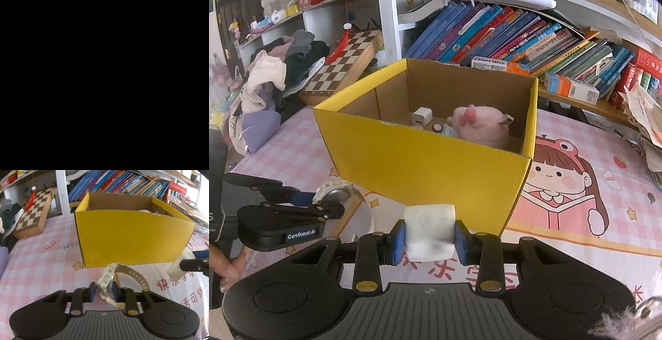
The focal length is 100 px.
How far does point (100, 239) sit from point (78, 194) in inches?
17.57

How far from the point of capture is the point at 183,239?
0.155 metres

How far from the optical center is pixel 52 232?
0.994 ft

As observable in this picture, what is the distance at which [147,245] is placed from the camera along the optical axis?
16.2cm

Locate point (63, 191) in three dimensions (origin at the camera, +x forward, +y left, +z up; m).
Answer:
(0.333, 0.190, 0.310)

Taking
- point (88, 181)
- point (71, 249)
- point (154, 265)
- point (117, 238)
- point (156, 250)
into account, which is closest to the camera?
point (117, 238)

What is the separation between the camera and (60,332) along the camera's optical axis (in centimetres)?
4.0

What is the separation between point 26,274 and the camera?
7.17 inches

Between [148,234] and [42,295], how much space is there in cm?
22.2

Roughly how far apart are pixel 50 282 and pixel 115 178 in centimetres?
55.5

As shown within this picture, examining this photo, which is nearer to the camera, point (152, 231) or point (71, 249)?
point (152, 231)

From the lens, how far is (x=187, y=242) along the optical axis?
16.3 cm

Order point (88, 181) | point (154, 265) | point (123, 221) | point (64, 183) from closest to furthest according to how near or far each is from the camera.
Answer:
point (123, 221) < point (154, 265) < point (64, 183) < point (88, 181)

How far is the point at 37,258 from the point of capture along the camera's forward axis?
0.218m

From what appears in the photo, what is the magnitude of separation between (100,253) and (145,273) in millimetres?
102

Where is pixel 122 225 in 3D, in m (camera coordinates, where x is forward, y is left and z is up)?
(0.131, -0.025, 0.050)

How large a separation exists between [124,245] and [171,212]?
188 mm

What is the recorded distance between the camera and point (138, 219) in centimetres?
12.5

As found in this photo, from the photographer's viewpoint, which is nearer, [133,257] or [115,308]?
[115,308]

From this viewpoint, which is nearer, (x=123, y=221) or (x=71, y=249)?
(x=123, y=221)

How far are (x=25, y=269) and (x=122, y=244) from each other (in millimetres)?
244

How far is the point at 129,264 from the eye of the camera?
19.9 centimetres

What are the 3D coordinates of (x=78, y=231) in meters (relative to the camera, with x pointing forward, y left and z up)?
(0.135, 0.039, 0.042)
